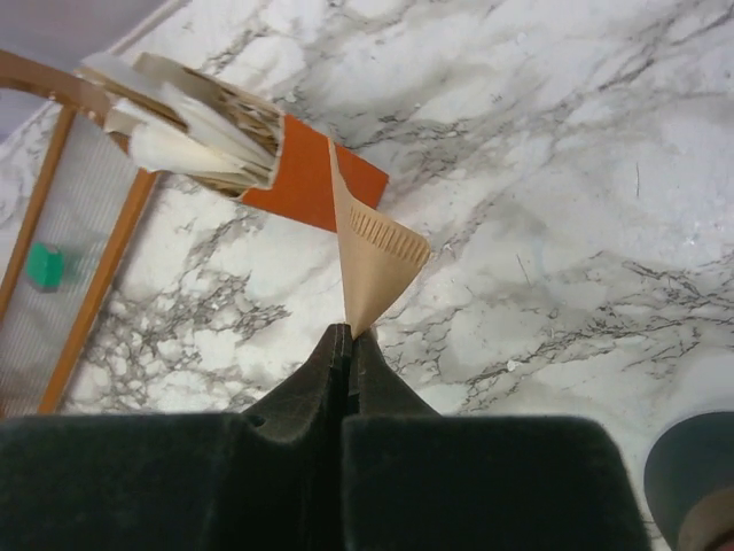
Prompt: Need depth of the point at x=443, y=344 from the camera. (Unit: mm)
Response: 323

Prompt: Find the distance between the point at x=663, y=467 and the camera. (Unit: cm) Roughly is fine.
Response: 24

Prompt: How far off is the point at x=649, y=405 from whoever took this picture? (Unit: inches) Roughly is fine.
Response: 10

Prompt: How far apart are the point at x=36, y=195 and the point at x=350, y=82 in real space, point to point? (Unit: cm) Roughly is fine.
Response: 45

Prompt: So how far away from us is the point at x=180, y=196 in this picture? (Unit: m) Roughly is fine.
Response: 0.46

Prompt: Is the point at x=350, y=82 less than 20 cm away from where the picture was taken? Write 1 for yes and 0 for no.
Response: 0

